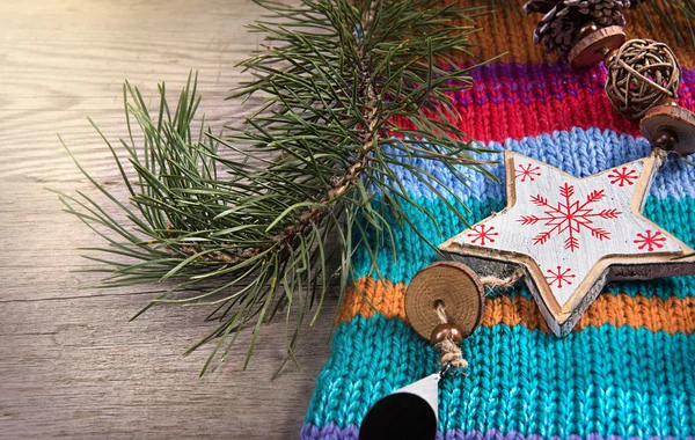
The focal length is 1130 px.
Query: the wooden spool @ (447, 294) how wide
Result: 30mm.
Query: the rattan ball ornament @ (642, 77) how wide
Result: 35mm.
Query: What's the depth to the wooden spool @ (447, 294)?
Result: 436mm.
